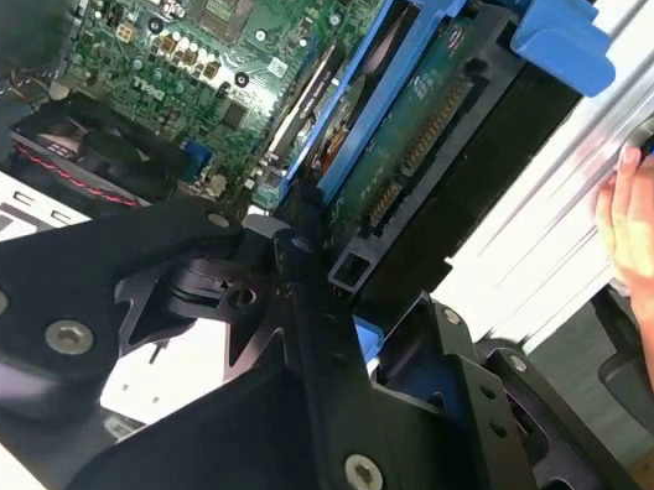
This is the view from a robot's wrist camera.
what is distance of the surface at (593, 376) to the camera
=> 1.710 meters.
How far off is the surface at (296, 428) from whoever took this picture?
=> 0.070 meters.
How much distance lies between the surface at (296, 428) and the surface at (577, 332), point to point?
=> 1.773 meters.
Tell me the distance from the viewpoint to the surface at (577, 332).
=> 1.615 meters.
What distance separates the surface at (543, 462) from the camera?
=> 0.101 meters.
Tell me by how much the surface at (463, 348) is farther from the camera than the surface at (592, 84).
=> 0.020 meters.
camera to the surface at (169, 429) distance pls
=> 0.064 meters.
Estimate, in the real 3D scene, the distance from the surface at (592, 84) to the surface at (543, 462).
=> 0.076 meters.
